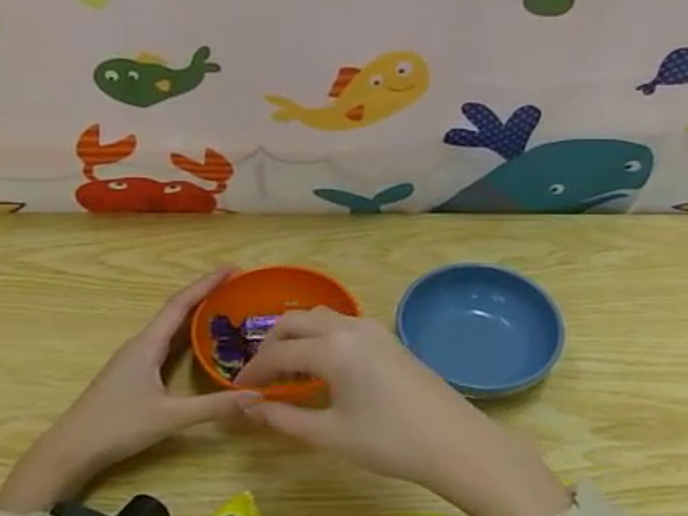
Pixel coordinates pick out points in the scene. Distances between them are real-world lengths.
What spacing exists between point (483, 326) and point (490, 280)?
3.9 centimetres

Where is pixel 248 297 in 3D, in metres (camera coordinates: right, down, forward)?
(-0.065, 0.030, 0.569)

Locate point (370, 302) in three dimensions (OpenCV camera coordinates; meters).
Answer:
(0.021, 0.036, 0.605)

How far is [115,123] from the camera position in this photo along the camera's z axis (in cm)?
57.4

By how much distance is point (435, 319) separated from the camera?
0.567m

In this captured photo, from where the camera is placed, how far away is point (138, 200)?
2.206ft

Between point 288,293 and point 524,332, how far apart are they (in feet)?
0.548

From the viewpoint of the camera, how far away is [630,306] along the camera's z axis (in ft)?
2.062

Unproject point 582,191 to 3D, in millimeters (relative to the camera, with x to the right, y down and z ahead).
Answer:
(201, -62, 670)

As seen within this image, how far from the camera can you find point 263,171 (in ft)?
2.016

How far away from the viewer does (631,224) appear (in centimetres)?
69.1

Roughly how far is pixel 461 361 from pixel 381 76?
223 millimetres

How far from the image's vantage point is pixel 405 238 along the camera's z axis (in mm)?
673

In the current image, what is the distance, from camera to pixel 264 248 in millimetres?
659

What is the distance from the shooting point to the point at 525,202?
2.245ft
